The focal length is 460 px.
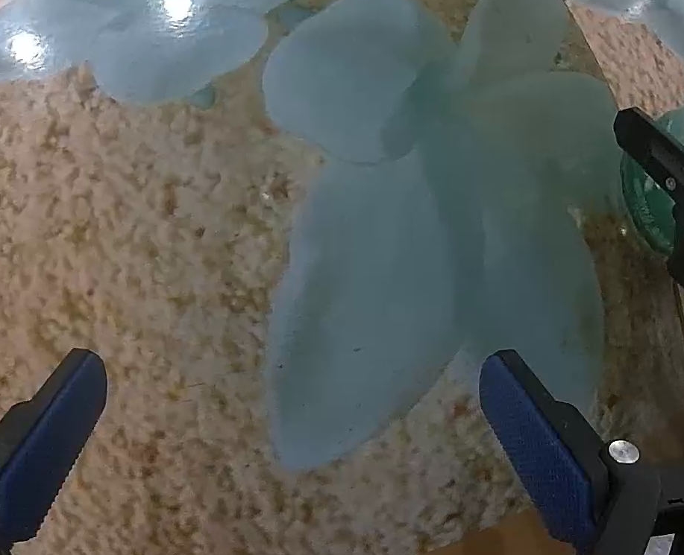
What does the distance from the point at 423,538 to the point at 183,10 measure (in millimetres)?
223

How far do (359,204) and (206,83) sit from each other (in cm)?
7.2

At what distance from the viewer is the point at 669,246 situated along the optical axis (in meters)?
0.162

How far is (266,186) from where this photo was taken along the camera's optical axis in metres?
0.151

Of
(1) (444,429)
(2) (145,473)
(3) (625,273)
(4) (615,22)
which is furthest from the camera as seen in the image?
(4) (615,22)

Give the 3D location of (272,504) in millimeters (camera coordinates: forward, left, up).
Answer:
(137, 21, -75)

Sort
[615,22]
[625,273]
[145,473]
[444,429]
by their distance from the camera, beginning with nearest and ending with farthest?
1. [145,473]
2. [444,429]
3. [625,273]
4. [615,22]

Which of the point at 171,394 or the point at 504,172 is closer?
the point at 171,394

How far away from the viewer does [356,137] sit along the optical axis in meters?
0.159

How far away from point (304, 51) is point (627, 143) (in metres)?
0.136

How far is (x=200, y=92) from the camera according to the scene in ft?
0.496

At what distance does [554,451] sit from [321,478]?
84 millimetres

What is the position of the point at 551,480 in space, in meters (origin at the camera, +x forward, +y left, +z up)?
(0.078, -0.042, -0.041)

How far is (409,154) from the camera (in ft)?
0.532

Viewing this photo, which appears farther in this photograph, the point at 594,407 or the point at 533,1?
the point at 533,1

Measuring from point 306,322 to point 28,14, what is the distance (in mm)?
180

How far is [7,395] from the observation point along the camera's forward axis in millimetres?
123

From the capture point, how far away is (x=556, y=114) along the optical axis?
179mm

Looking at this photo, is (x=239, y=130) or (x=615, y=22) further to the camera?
(x=615, y=22)

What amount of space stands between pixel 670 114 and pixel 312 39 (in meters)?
0.156

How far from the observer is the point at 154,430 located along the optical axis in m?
0.133

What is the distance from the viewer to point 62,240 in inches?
5.32

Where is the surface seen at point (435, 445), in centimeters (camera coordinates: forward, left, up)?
(14.9, -3.3, -5.8)
